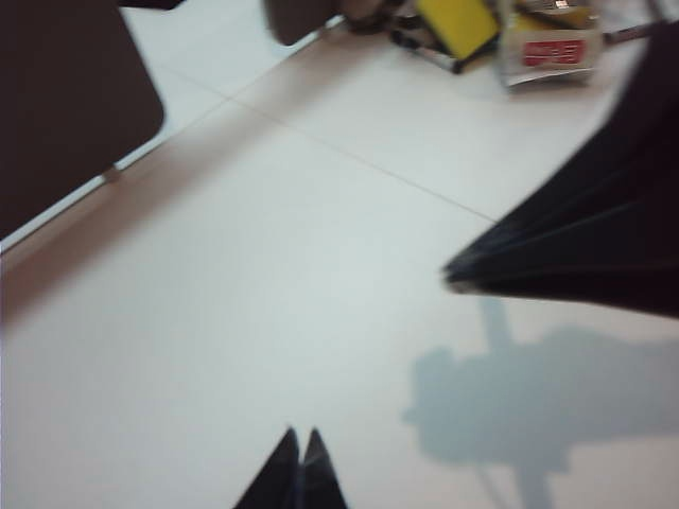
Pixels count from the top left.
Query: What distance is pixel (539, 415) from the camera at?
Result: 37.7cm.
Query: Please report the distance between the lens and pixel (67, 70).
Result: 51.6cm.
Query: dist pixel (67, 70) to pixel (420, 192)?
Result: 40.4cm.
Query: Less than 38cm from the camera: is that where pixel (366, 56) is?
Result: No.
